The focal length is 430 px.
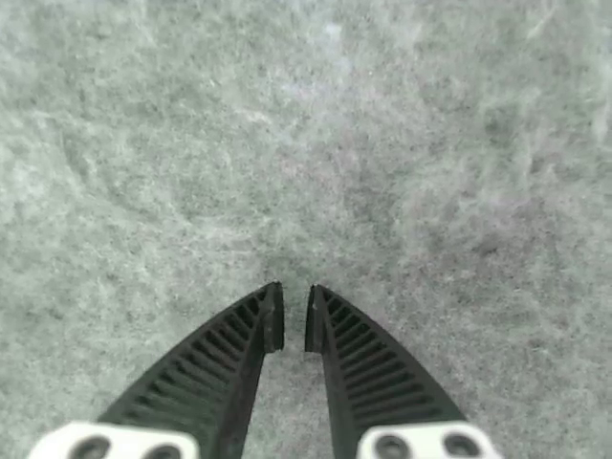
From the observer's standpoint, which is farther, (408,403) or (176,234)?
(176,234)

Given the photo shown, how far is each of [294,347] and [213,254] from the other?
1.44 inches

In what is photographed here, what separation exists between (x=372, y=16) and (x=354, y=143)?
0.037 meters

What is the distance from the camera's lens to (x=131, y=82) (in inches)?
4.80

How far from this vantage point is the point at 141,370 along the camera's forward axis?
0.413 ft

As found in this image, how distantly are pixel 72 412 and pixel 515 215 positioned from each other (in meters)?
0.144

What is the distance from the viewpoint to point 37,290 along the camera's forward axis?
0.122m

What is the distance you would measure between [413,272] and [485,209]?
2.9 cm

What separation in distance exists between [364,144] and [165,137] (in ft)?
0.189

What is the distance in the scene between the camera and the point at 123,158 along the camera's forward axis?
0.402 feet

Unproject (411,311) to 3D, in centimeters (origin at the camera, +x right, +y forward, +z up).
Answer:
(3.4, 13.3, -2.7)

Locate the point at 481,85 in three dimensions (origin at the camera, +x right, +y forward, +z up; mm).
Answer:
(54, 132, 41)

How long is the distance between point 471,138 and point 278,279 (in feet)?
0.237

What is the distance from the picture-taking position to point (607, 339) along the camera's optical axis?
0.141m

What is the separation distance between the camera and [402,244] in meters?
0.132

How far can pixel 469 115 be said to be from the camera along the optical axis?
0.132 metres

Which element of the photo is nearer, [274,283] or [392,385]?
[392,385]

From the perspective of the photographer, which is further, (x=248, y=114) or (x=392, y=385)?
(x=248, y=114)

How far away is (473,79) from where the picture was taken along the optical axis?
0.131 meters

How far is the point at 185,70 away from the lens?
0.404ft

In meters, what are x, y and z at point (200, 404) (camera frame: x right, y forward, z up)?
(-0.019, 0.083, -0.035)
